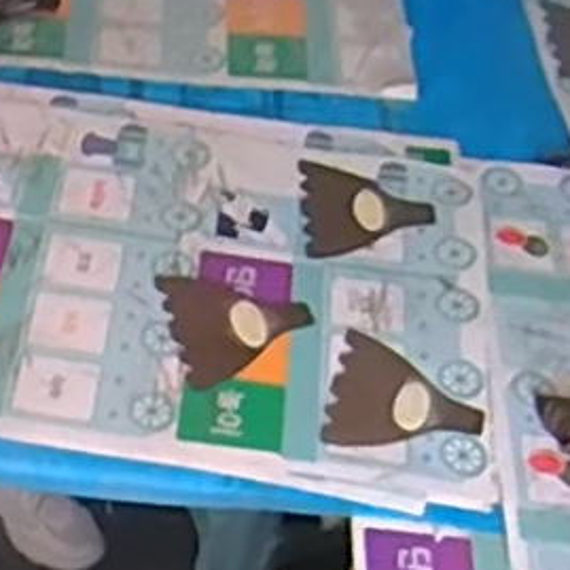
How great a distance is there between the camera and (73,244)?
42.57 inches

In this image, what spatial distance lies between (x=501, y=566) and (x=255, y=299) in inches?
12.09

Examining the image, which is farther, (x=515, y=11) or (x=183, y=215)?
(x=515, y=11)

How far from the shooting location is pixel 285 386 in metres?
1.018

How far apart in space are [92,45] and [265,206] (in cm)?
28.1

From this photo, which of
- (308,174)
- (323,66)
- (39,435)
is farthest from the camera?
(323,66)

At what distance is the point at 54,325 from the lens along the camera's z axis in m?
1.020

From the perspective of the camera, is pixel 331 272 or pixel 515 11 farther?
pixel 515 11

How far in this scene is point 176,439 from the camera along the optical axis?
0.967 m

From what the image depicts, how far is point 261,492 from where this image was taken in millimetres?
957

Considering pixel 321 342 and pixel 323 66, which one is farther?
pixel 323 66

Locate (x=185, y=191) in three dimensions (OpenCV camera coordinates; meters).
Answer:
(-0.093, -0.087, 1.146)

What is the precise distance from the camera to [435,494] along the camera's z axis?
3.202ft

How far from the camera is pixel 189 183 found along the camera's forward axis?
1155 millimetres

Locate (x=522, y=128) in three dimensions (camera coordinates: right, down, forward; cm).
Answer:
(23.7, -15.7, 127.8)

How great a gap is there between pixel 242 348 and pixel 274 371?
0.034 m

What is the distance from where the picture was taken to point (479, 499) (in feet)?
3.213

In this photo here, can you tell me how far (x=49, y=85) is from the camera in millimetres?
1216

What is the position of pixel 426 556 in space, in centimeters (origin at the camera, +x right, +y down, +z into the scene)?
(10.9, 20.9, 94.3)

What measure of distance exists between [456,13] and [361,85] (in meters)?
0.175

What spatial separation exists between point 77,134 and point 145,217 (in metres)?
0.120

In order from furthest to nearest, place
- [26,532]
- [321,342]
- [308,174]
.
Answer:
[26,532], [308,174], [321,342]

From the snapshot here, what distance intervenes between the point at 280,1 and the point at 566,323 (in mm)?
495
